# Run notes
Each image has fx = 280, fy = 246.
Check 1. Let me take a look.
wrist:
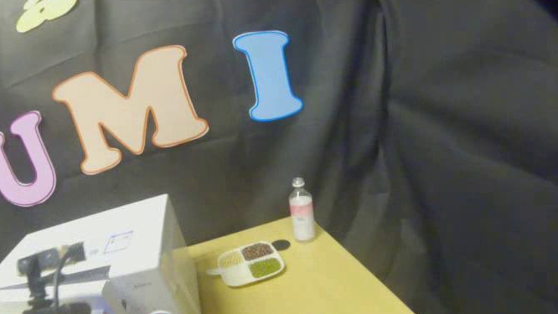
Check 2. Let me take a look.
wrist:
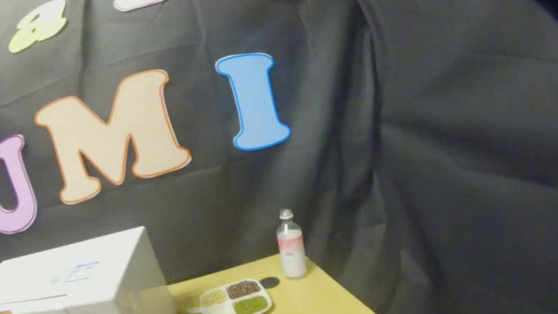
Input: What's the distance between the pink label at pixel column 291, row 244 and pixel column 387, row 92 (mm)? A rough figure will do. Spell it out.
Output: Five hundred sixty-five millimetres
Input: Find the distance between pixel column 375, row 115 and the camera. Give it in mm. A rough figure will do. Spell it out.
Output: Seven hundred ninety-three millimetres
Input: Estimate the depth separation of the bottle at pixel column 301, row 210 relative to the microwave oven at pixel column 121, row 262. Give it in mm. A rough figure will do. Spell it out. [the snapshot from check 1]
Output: Three hundred fifty millimetres
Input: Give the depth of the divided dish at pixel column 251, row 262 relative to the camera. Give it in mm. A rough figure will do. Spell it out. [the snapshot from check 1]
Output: Five hundred ninety-one millimetres
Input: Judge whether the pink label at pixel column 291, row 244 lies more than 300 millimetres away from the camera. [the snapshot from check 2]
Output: Yes
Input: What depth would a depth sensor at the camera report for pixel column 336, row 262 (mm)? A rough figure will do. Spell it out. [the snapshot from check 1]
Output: Five hundred sixty-two millimetres
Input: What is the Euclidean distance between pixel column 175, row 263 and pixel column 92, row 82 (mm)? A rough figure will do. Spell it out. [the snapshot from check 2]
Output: Five hundred eighty-three millimetres
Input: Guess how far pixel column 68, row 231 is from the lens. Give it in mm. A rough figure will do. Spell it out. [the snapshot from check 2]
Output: Five hundred five millimetres
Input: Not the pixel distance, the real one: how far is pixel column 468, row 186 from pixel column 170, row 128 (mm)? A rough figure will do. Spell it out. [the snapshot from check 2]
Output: Seven hundred forty-eight millimetres
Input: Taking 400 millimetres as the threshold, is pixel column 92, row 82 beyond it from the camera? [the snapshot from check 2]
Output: Yes
